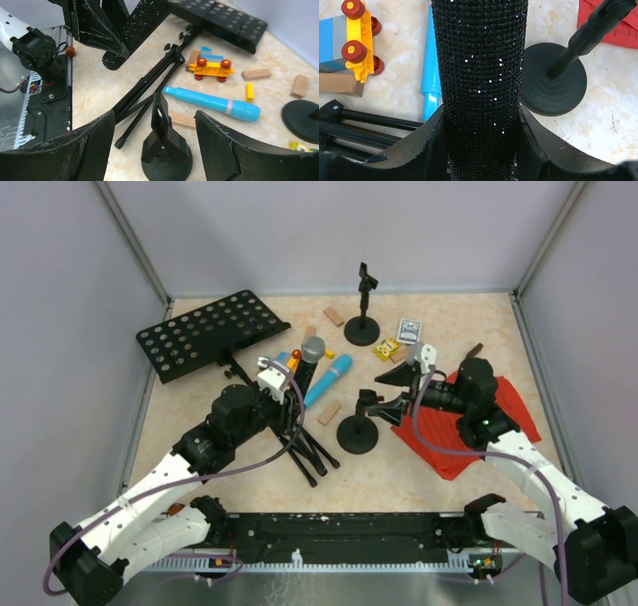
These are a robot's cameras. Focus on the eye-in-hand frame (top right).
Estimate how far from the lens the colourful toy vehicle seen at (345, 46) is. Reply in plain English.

Seen from the camera, the colourful toy vehicle seen at (345, 46) lies at a depth of 30.2 cm.

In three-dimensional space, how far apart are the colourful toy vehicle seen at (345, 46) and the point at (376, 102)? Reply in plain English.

The direct distance between the colourful toy vehicle seen at (345, 46) and the point at (376, 102) works out to 8.5 cm.

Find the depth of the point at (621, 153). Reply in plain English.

Along the camera's viewing axis, the point at (621, 153) is 33.9 cm out.

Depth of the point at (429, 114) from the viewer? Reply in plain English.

The point at (429, 114) sits 32.2 cm from the camera.

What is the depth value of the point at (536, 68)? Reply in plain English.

The camera is separated from the point at (536, 68) by 35.2 cm.

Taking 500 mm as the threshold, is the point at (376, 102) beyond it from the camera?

no

